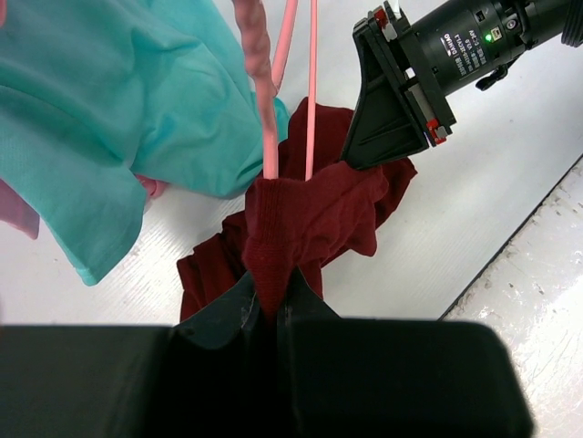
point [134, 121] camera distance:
0.367 m
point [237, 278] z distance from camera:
0.404 m
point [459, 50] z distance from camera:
0.223 m
